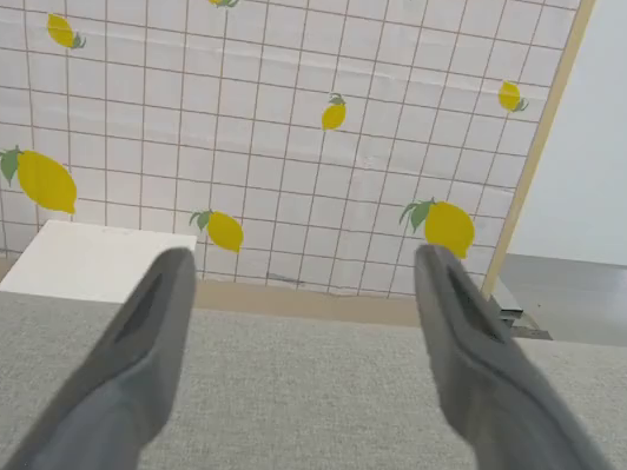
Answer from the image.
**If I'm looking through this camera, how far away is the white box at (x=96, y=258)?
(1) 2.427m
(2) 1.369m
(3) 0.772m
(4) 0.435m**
3

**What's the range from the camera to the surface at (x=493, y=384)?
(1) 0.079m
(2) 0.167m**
1

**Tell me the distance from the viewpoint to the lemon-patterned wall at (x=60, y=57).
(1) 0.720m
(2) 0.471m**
1

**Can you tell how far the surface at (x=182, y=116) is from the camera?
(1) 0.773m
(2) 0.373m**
1

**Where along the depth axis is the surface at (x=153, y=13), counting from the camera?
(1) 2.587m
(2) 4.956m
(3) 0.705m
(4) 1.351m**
3

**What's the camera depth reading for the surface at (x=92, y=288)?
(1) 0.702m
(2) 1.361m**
1

